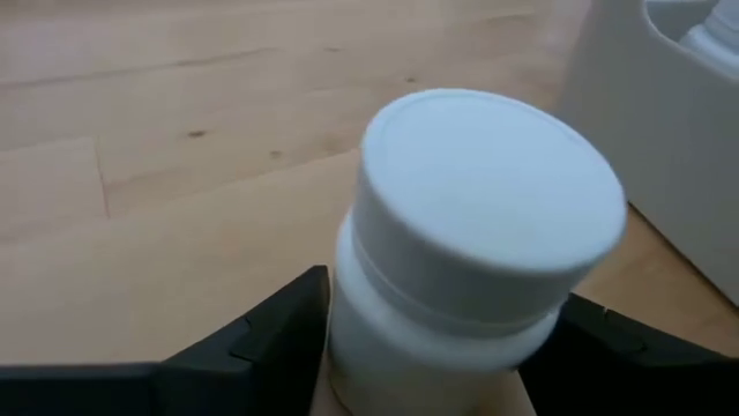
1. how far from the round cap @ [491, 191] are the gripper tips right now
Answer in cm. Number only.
5.8
